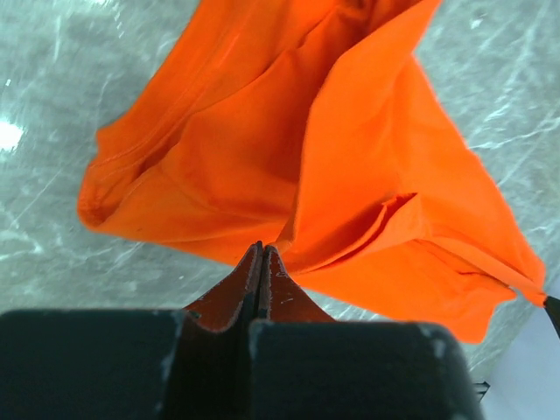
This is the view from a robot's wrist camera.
Question: The spot at (234, 190) or the spot at (399, 179), which one's closer?
Answer: The nearer one is the spot at (234, 190).

Question: Need depth of the orange cloth at (350, 175) from the camera. [centimeters]
Answer: I'd say 27.4 centimetres.

Question: distance the orange cloth at (350, 175) and the spot at (399, 179)
[centimeters]
Answer: I'd say 6.1 centimetres.

